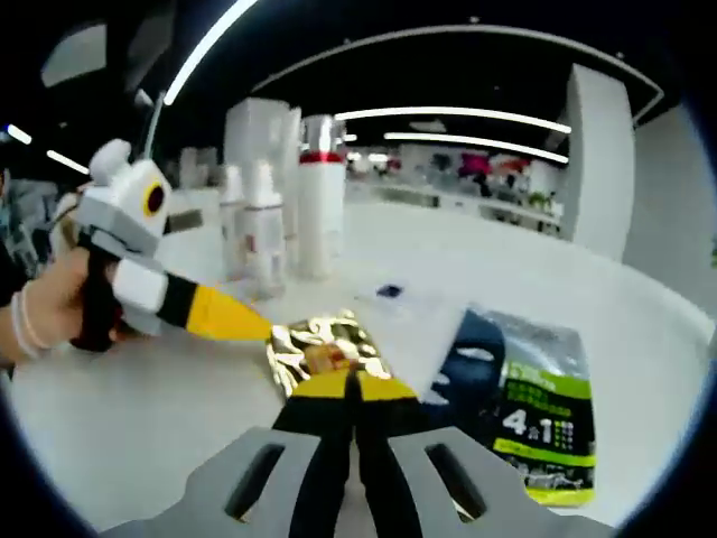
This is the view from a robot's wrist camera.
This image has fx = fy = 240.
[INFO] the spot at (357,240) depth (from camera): 39.5cm
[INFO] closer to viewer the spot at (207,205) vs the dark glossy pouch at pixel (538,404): the dark glossy pouch at pixel (538,404)
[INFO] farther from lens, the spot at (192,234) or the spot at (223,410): the spot at (192,234)
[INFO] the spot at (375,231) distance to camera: 46.0cm
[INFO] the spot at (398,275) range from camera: 27.0cm
